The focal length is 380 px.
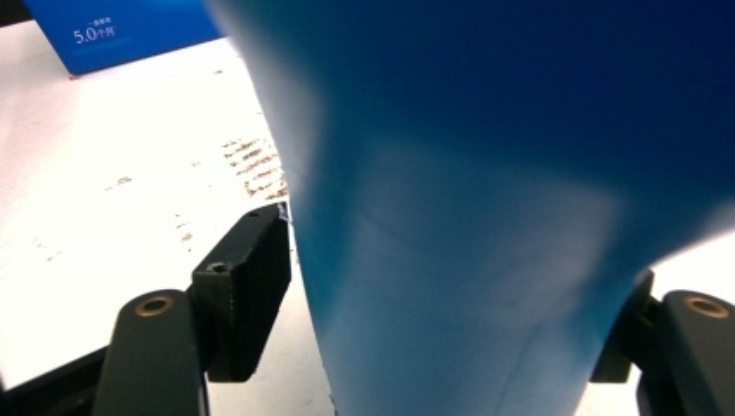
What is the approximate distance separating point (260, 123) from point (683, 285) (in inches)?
10.11

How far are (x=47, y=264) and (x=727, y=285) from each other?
12.49 inches

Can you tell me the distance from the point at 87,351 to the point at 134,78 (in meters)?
0.27

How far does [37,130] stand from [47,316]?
7.39 inches

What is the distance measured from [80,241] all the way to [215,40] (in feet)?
0.88

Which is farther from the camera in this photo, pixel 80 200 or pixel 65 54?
pixel 65 54

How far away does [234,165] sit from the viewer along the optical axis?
0.782 ft

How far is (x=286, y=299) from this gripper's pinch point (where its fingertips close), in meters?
0.08

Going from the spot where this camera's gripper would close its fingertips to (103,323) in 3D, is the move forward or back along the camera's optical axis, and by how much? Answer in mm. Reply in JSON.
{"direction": "forward", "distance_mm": 53}

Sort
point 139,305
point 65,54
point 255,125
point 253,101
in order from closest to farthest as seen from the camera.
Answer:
point 139,305 → point 255,125 → point 253,101 → point 65,54

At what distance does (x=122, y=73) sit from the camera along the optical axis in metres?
0.34

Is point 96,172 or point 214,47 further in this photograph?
point 214,47

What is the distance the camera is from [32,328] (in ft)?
0.55

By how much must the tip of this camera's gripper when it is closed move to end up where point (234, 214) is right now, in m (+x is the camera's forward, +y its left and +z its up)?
(0.095, 0.082, 0.003)

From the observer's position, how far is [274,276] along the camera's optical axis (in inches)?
3.63

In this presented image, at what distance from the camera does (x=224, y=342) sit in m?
0.07

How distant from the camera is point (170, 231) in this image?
20.2 cm

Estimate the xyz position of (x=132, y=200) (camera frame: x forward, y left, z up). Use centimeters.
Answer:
(22.1, 13.9, 0.4)

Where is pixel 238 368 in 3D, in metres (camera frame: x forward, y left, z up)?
(0.073, 0.025, -0.031)

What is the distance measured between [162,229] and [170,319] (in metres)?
0.16

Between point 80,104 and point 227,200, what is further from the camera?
point 80,104

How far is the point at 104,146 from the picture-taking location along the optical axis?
0.26 m

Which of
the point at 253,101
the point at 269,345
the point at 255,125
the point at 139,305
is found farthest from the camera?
the point at 253,101

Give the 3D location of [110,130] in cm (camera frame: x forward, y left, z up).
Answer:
(27.7, 19.0, 5.7)

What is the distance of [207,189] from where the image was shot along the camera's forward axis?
0.735ft

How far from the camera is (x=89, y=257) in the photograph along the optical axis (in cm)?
19.3

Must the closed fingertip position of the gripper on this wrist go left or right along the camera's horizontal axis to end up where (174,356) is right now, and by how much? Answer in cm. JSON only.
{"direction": "left", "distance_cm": 3.7}
